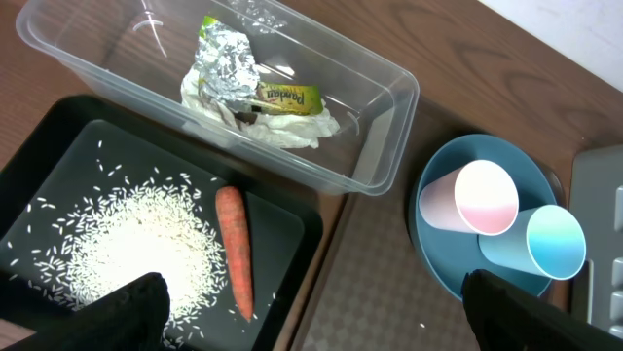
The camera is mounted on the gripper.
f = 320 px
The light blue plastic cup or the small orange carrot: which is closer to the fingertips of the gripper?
small orange carrot
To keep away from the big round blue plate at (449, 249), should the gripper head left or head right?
left
